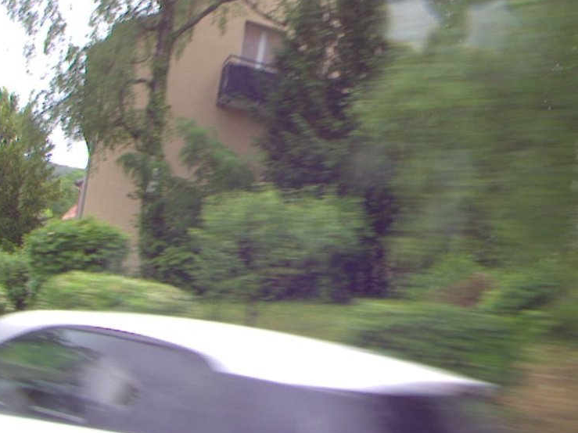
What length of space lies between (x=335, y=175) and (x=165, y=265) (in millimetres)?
4298

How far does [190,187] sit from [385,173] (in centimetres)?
645

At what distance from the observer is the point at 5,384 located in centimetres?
340

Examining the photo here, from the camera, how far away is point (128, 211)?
2165 cm

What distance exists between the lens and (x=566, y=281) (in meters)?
7.52

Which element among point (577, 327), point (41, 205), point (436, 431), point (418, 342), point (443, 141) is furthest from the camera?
point (41, 205)

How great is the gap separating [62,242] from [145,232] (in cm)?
462

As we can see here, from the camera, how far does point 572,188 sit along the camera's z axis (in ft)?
21.9

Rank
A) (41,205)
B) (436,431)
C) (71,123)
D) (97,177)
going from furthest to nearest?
(41,205), (97,177), (71,123), (436,431)

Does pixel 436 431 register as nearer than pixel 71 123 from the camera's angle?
Yes

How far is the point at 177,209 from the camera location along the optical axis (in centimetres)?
1804

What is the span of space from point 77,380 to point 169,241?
52.3ft

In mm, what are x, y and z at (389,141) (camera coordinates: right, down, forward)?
(741, -521, 5845)

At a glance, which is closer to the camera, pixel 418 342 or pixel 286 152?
pixel 418 342

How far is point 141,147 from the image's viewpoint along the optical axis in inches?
859

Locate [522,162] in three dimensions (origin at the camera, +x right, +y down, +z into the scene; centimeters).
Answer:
(183, -40, 620)

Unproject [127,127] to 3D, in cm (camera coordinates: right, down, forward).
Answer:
(-393, -204, 1922)

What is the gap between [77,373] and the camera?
9.58 feet

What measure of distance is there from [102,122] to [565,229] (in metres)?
13.7

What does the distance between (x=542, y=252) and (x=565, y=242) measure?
30 centimetres

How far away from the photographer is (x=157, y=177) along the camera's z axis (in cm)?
1767

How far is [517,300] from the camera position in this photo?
32.5ft

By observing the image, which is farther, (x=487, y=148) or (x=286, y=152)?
(x=286, y=152)
